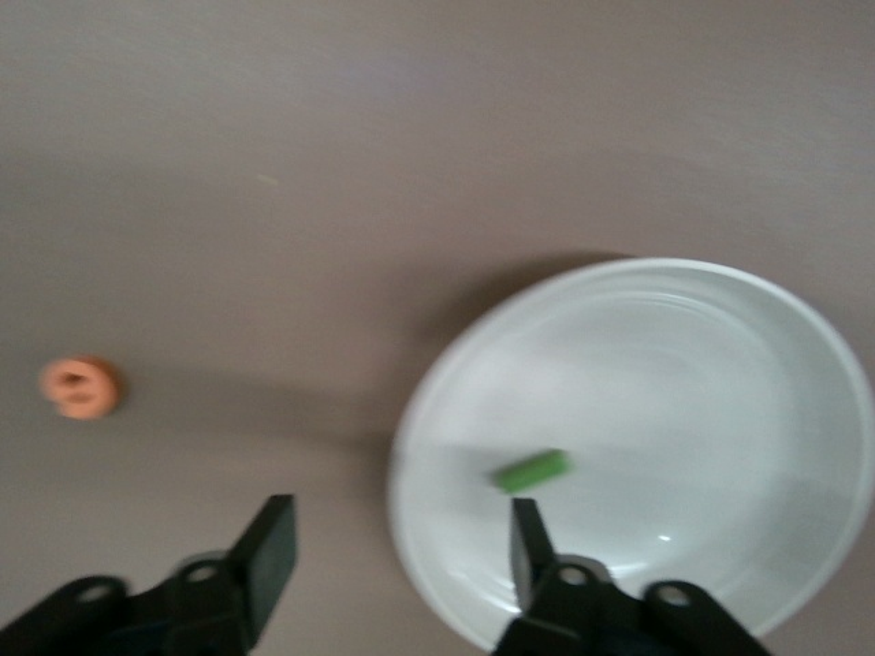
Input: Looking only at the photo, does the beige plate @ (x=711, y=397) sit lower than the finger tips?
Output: No.
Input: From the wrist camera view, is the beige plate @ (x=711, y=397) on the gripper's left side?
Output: no
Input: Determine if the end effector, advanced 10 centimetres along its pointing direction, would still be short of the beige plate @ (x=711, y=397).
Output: no
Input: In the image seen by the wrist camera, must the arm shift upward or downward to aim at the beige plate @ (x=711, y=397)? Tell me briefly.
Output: It has to go up to point at the beige plate @ (x=711, y=397).
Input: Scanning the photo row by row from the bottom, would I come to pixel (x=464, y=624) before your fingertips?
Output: Yes.
